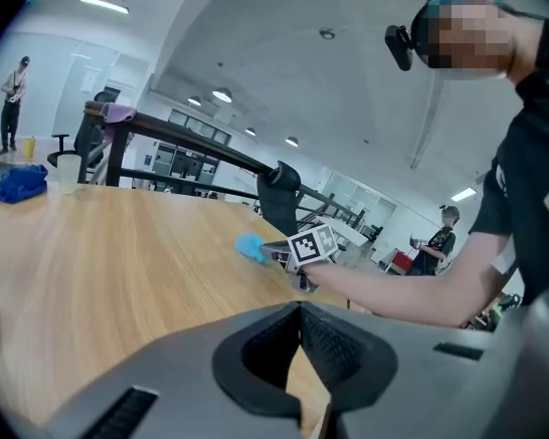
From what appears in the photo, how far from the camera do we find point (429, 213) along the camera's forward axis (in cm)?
331.7

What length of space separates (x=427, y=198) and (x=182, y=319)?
595.3 centimetres

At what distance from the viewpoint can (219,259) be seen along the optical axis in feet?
1.271

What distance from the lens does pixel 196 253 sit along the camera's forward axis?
1.204 ft

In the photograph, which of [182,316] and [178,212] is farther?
[178,212]

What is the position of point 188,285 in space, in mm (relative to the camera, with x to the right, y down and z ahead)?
(-175, 130, 273)

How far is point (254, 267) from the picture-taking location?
1.387 feet

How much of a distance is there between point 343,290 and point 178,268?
351mm

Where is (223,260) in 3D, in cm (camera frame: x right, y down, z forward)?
(-13.7, 10.9, 39.2)

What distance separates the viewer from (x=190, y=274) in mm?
301

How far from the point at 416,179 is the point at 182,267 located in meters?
5.917

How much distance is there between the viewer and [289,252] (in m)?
0.343

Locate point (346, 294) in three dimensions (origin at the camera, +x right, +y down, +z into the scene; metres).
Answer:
(0.142, 0.153, 0.263)

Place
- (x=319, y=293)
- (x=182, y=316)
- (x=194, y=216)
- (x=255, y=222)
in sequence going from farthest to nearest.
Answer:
(x=255, y=222)
(x=194, y=216)
(x=319, y=293)
(x=182, y=316)

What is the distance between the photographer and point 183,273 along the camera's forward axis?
0.293m

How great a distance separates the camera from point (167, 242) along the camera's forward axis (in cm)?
34.9

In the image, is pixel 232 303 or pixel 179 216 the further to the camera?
pixel 179 216

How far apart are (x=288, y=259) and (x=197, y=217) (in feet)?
1.240

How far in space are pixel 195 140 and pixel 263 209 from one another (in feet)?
1.661

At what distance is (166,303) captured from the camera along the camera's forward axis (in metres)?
0.216

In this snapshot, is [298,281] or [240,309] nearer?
[240,309]

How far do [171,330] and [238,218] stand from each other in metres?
0.542

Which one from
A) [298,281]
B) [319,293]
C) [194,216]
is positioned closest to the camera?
[298,281]
